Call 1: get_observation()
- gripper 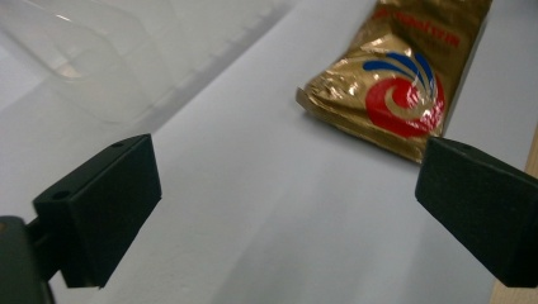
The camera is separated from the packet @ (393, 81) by 6.8 in.
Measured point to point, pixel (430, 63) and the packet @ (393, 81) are 1.2 in apart.
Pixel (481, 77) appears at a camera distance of 8.1 in.
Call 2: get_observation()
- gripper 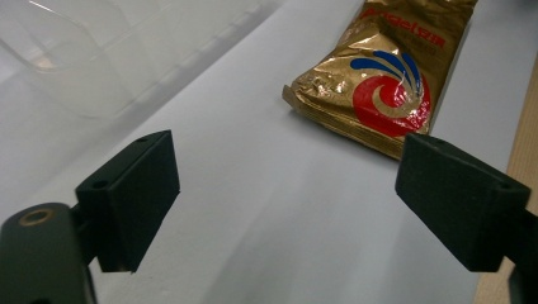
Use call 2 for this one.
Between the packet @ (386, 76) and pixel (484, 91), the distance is 3.6 in.
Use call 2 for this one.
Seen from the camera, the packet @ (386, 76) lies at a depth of 6.9 in.
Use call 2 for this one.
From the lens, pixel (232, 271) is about 5.4 in away.
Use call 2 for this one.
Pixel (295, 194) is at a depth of 6.4 in.
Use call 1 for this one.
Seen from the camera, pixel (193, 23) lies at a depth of 8.4 in.
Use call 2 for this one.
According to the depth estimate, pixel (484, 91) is 8.1 in from the camera.
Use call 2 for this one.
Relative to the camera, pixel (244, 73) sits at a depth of 8.9 in.
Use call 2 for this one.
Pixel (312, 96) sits 6.9 in from the camera.
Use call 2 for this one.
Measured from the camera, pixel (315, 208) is 6.1 in away.
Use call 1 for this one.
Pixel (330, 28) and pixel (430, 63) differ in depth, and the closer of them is pixel (430, 63).
